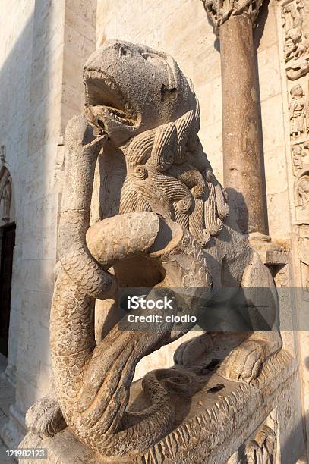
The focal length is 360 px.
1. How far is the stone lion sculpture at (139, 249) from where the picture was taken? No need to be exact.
41 inches
